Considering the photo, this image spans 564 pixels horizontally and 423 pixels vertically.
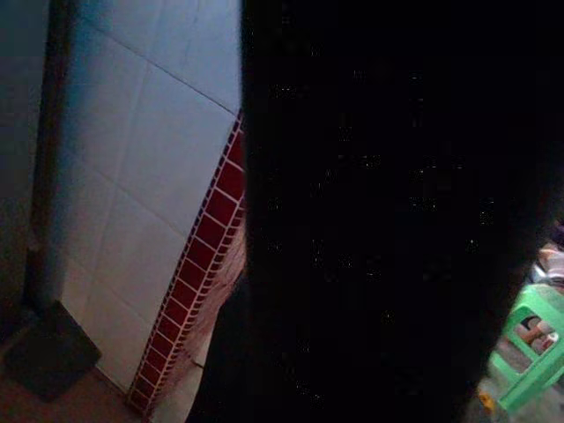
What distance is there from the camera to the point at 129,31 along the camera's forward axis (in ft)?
1.74

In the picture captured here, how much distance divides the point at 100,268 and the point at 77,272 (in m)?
0.07

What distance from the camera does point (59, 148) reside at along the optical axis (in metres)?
0.60

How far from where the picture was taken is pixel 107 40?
0.55m

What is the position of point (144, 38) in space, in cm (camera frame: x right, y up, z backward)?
(-19.8, 24.6, -52.3)

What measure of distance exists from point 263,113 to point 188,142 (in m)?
0.51

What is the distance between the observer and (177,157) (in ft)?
1.83

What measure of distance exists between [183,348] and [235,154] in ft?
1.28

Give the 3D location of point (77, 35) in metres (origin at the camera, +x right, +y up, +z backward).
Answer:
(-0.315, 0.267, -0.560)

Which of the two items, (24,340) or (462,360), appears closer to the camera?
(462,360)

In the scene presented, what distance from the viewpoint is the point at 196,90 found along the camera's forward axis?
514mm

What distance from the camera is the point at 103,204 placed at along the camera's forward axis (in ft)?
2.12

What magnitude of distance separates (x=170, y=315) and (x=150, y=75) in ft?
1.33

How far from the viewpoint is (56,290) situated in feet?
2.50

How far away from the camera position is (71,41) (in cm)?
55.2

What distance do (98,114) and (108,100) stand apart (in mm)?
35

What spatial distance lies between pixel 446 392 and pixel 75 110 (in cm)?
69.2

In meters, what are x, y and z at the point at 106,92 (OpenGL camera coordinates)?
(-0.279, 0.182, -0.576)

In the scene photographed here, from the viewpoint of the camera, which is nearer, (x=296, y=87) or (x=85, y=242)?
(x=296, y=87)

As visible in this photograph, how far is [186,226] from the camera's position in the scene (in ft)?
1.93
